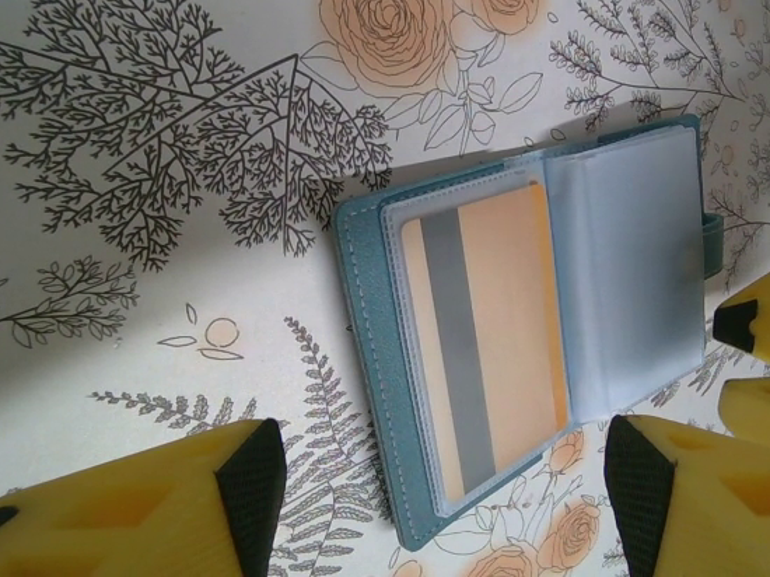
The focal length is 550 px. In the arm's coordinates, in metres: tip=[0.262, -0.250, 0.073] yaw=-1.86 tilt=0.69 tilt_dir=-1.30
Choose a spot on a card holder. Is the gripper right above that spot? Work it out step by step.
Card holder: at (522, 289)
Going straight down, the gripper lands at: (315, 356)
Offset right in the image ≈ 0.063 m
Offset up in the image ≈ 0.012 m
Image right, in the arm's axes = (cos(yaw), sin(yaw)) = (cos(-1.86), sin(-1.86)) = (-0.285, -0.958)
Image up, in the arm's axes = (-sin(yaw), cos(yaw)) = (0.958, -0.285)
Move = offset right · image right + offset up · image up = 0.063 · (-0.285, -0.958) + 0.012 · (0.958, -0.285) = (-0.006, -0.064) m
Goal = tip + move = (0.262, -0.250) + (-0.006, -0.064) = (0.256, -0.314) m
Distance to move = √((-0.006)² + (-0.064)²) = 0.064 m
Lined up (within 0.02 m)? 0.064 ≥ 0.02, so no
